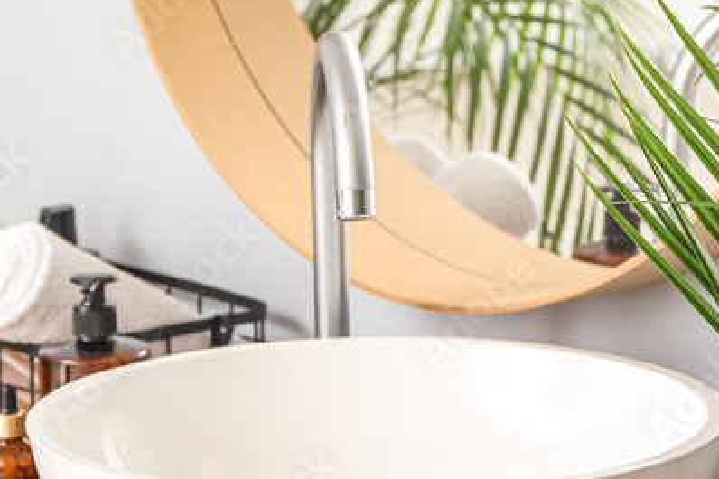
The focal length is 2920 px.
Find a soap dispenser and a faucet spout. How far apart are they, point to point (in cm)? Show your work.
Soap dispenser: pixel (85, 362), depth ≈ 197.8 cm
Faucet spout: pixel (338, 170), depth ≈ 195.4 cm
Gap in the image plane ≈ 21.7 cm
Depth gap = 197.8 - 195.4 = 2.4 cm
Total distance = sqrt(gap in the image plane^2 + depth gap^2) = sqrt(21.7^2 + 2.4^2) = 21.8 cm
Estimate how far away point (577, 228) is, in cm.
209.5
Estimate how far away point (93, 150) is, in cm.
246.0
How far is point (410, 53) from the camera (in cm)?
227.9
